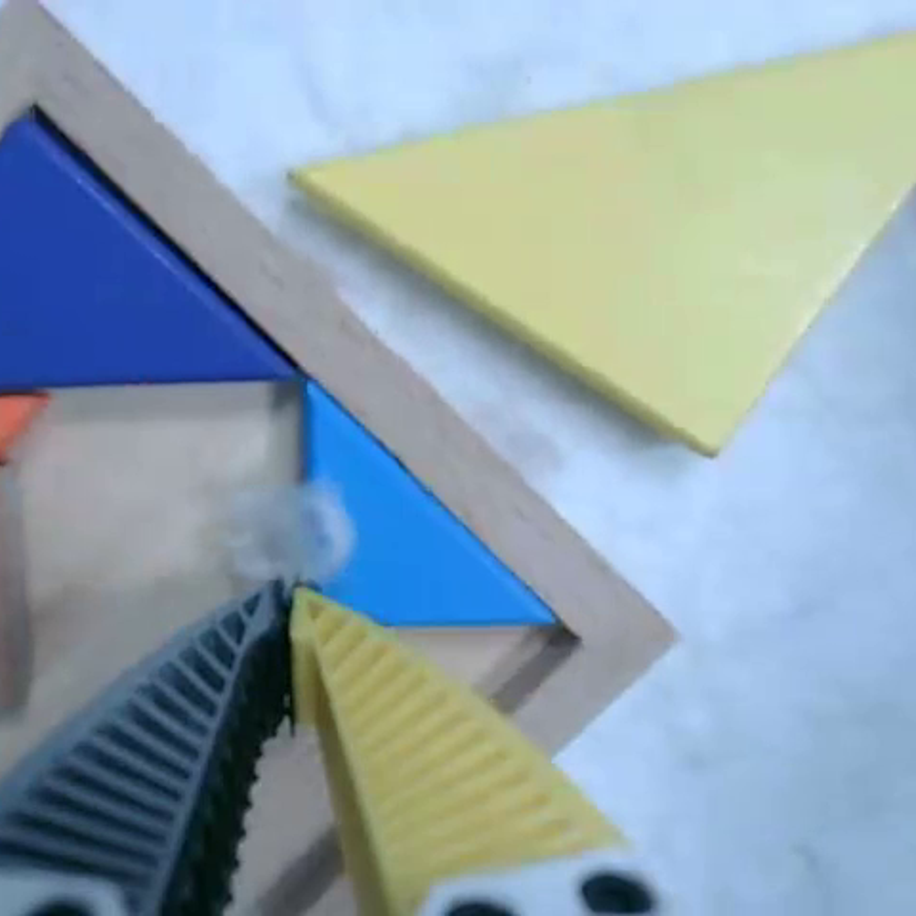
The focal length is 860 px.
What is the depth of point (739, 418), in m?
0.115
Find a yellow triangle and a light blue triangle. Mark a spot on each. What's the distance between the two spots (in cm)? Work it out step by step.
Yellow triangle: pixel (644, 250), depth ~ 11.3 cm
Light blue triangle: pixel (395, 525), depth ~ 11.7 cm
Offset in the image plane ~ 4.8 cm
Depth offset = 11.7 - 11.3 = 0.4 cm
Distance = sqrt(offset in the image plane**2 + depth offset**2) = sqrt(4.8**2 + 0.4**2) = 4.8 cm
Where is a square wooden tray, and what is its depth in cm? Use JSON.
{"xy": [187, 191], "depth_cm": 10.9}
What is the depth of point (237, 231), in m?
0.110
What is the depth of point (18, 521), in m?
0.122
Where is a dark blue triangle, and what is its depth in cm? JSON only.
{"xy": [42, 277], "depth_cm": 11.1}
